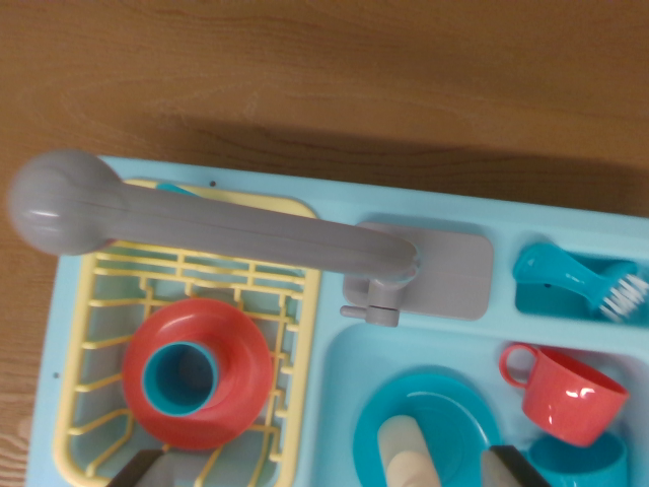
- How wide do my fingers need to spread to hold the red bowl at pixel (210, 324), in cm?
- 9.6 centimetres
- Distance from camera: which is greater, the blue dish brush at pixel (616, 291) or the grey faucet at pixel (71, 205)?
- the blue dish brush
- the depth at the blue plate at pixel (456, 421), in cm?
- 41.5 centimetres
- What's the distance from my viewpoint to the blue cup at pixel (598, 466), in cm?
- 36.7 centimetres
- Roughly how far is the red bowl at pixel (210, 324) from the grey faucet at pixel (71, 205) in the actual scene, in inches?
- 9.6 inches
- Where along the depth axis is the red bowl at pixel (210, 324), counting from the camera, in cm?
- 41.5 centimetres
